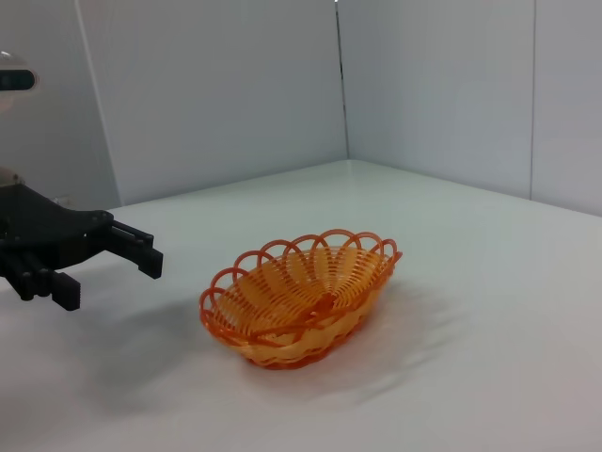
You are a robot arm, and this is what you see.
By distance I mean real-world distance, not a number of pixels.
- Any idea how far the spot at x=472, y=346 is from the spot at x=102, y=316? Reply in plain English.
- Estimated: 30.1 centimeters.
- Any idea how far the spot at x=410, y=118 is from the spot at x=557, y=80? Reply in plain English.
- Estimated: 26.2 centimeters.
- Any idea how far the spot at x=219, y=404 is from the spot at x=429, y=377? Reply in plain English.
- Estimated: 12.8 centimeters.
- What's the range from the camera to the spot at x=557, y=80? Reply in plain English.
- Maybe 60.8 centimeters.
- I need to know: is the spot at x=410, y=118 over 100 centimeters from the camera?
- no
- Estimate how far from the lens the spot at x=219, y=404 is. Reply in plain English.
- About 34.6 centimeters from the camera.
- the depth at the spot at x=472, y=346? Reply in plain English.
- Somewhere near 37.8 centimeters.
